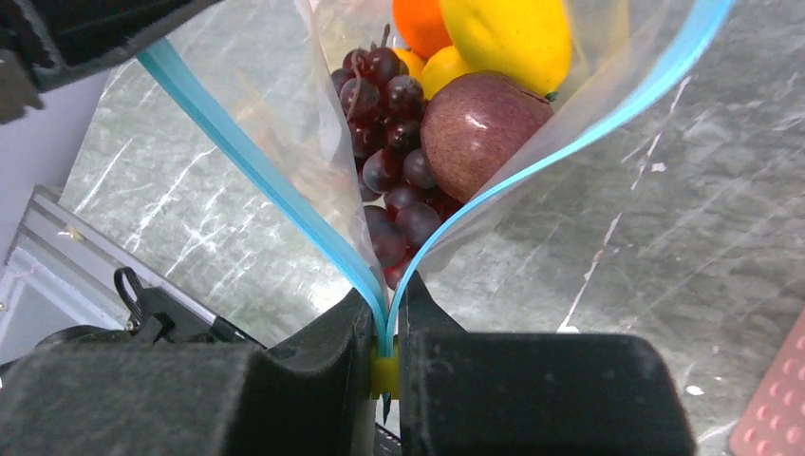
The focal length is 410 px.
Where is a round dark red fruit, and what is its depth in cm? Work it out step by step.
Position in the image: (403, 195)
Opposite edges: (386, 205), (420, 189)
Size in the image = sqrt((420 - 386)^2 + (205 - 189)^2) = 38 px
True size: about 1.8 cm
Distance = focal length * true size / size in the image = 410 * 1.8 / 38 = 19.4 cm
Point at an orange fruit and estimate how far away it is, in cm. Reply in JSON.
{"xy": [426, 23], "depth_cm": 23.1}
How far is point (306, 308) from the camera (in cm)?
34.1
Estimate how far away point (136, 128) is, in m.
0.414
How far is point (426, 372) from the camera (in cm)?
3.2
